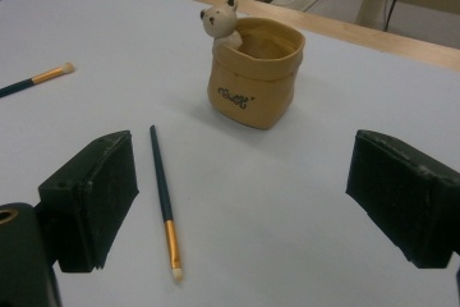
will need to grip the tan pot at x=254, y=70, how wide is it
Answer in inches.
2.9

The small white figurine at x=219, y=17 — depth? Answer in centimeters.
21.4

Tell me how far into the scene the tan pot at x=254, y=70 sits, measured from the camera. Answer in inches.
8.7

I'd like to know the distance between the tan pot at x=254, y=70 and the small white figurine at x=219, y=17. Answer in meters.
0.049

